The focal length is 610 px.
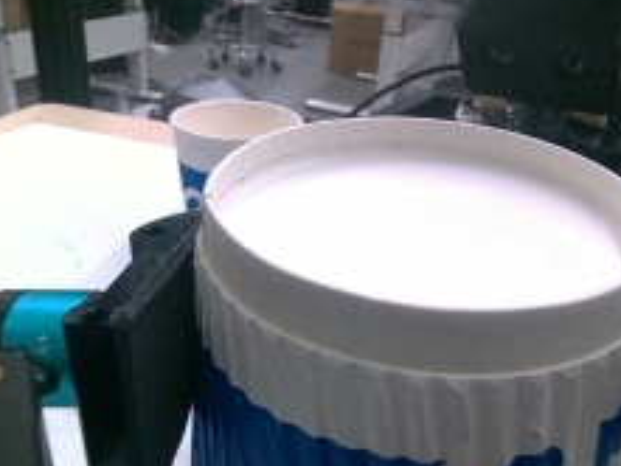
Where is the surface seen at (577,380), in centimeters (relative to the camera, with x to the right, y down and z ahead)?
(2.9, 1.6, 6.4)

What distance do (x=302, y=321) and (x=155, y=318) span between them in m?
0.024

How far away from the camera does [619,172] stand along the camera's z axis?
0.157 m

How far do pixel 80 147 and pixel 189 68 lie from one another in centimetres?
294.7

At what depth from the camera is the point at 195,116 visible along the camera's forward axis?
15.24 inches

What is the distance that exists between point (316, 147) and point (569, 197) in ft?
0.139

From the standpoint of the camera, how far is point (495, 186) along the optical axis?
3.76 inches

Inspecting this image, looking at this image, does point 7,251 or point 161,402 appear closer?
point 161,402

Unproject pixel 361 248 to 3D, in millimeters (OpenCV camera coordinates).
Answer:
(7, 2, 79)

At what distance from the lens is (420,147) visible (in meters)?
0.111

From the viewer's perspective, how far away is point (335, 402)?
6.5 centimetres

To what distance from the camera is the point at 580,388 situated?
6.5 cm

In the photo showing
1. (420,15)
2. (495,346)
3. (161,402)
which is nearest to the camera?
(495,346)

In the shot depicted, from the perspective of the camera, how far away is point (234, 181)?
0.091 meters

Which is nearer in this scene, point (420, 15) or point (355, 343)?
point (355, 343)

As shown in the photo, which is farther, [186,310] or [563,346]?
[186,310]

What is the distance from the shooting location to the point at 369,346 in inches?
2.49

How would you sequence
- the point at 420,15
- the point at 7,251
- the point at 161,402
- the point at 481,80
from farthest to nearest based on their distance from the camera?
the point at 420,15, the point at 7,251, the point at 481,80, the point at 161,402

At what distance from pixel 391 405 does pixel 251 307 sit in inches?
0.77

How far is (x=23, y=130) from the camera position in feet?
1.932

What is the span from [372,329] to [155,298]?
0.106 ft

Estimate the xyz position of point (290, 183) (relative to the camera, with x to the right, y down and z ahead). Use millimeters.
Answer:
(-3, -7, 94)
